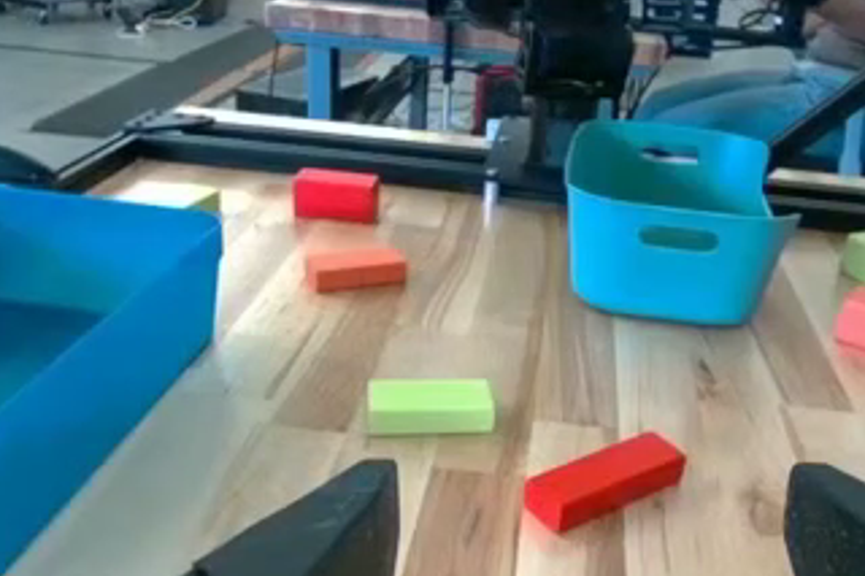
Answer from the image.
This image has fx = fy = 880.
Prompt: As the picture shows it, must the pink-red block at [617, 477] be moved right or left so that it lines up with the unmoving gripper?
Response: Left

Prompt: Answer right or left: which side of the gripper is the green block at [412, 404] on in the image?
Response: Left

